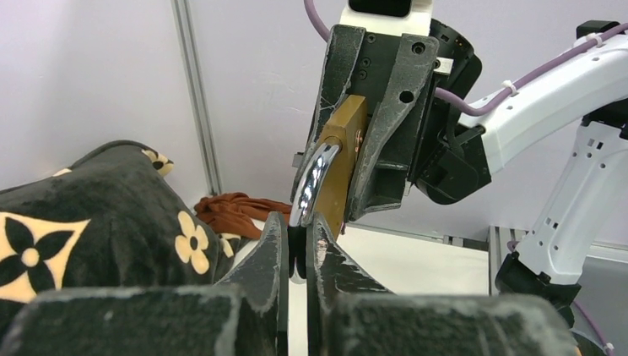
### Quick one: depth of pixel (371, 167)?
0.174 m.

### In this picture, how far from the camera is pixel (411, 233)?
0.879 m.

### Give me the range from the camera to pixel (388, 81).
0.203 m.

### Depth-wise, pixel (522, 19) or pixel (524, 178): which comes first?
Pixel (522, 19).

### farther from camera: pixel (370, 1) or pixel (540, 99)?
Pixel (540, 99).

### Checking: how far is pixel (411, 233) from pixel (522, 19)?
0.493 m.

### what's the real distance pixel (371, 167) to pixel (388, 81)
0.058 m.

